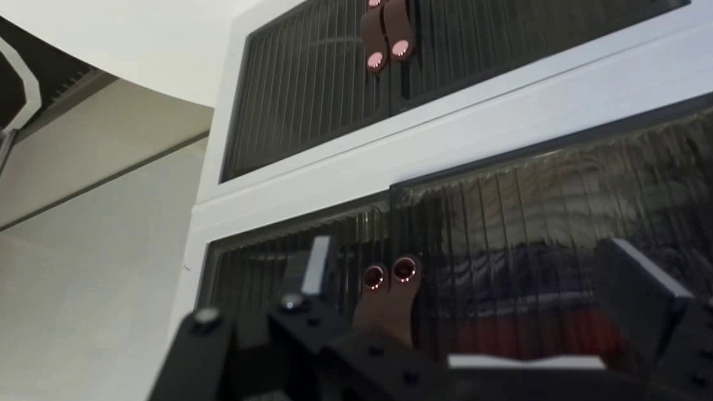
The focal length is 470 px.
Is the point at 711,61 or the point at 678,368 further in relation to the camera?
the point at 711,61

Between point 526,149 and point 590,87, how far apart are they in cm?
4.9

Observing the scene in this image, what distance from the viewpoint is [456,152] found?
0.984ft

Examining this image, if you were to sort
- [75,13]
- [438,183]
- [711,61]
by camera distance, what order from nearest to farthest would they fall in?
[711,61]
[438,183]
[75,13]

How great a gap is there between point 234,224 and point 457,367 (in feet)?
1.142

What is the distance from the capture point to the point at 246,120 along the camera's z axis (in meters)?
0.493

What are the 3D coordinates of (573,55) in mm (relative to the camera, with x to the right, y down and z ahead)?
(130, -87, 278)

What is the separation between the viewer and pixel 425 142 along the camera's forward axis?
1.030 ft

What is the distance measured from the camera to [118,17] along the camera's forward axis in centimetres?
62.4

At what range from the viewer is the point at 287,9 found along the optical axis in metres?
0.540

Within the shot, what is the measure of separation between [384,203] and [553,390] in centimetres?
23.9

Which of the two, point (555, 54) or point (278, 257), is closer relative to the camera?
point (555, 54)

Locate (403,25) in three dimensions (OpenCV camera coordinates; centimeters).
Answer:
(3.8, -14.2, 38.0)

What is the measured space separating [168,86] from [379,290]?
58.8cm

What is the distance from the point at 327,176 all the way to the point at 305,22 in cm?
22.6

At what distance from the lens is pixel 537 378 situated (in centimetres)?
9.2

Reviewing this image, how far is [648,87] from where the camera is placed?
24.8cm

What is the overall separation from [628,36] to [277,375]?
265 mm

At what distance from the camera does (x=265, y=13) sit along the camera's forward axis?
565mm

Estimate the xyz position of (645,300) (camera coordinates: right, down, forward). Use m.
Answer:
(0.080, 0.028, 0.128)

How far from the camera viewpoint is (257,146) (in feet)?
1.492

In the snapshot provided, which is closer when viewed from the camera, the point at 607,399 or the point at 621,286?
the point at 607,399

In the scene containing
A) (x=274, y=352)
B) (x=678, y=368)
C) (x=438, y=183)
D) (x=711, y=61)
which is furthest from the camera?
(x=438, y=183)
